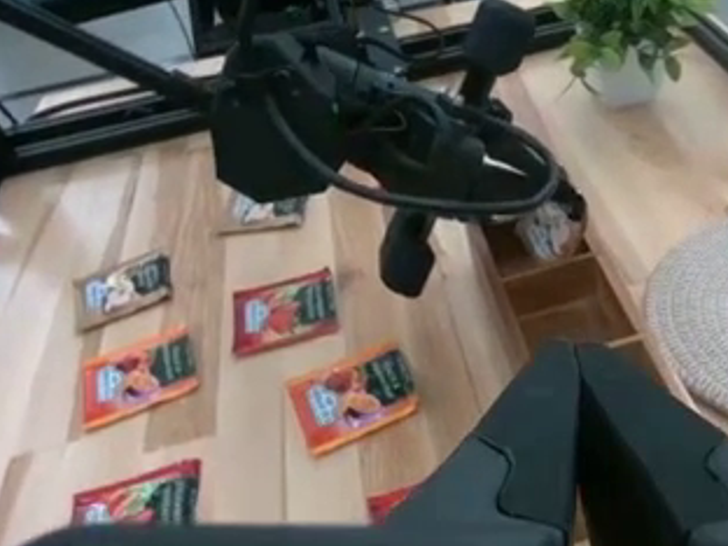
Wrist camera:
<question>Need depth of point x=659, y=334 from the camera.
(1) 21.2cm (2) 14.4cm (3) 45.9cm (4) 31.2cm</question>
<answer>3</answer>
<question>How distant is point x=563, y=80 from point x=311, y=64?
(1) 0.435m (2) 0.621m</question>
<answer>1</answer>
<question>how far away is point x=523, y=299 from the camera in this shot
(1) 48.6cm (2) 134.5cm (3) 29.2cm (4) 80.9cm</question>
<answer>1</answer>
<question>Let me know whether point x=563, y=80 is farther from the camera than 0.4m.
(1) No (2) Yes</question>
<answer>2</answer>
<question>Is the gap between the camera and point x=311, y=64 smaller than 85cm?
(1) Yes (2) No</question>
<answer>1</answer>
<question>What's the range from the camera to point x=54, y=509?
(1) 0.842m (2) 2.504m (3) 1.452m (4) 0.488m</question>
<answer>4</answer>
